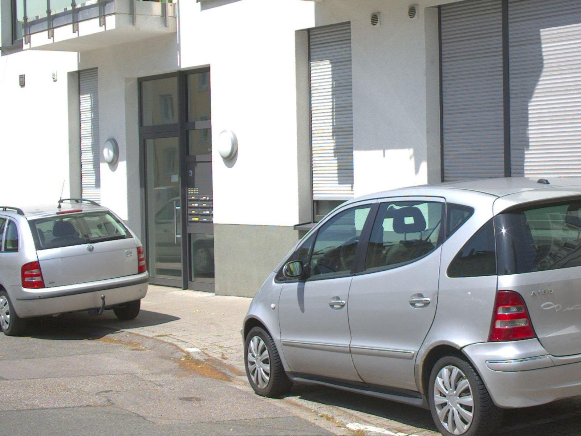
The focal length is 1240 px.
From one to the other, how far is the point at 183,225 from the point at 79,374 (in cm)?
839

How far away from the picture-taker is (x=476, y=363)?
23.7 ft

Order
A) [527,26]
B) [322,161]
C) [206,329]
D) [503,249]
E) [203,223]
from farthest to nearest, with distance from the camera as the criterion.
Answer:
1. [203,223]
2. [322,161]
3. [206,329]
4. [527,26]
5. [503,249]

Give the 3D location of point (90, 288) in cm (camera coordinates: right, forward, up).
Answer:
(-220, 1368, -77)

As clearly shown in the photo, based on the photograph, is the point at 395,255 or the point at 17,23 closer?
the point at 395,255

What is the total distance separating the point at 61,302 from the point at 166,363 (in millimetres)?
2249

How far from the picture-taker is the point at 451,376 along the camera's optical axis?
7.66 m

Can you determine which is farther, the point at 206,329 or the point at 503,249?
the point at 206,329

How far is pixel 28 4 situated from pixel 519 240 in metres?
15.6

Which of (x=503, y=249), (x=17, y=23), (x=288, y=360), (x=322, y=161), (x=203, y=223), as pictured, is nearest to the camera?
(x=503, y=249)

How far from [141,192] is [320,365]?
399 inches

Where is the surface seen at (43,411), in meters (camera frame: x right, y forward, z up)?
(-1.80, 9.09, -1.40)

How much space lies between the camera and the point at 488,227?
7390 mm

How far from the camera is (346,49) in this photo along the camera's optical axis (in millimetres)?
14735

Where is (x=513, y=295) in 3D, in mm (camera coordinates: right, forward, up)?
(1278, 7116, -440)

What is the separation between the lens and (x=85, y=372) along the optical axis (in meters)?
11.3

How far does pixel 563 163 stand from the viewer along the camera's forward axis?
12001mm

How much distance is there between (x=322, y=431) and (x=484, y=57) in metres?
5.66

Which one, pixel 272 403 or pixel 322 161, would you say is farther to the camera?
pixel 322 161

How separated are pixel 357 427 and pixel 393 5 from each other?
646 centimetres

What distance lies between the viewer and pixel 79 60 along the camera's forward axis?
20.1 meters

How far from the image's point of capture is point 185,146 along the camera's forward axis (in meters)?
19.4

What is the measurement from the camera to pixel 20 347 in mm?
13117
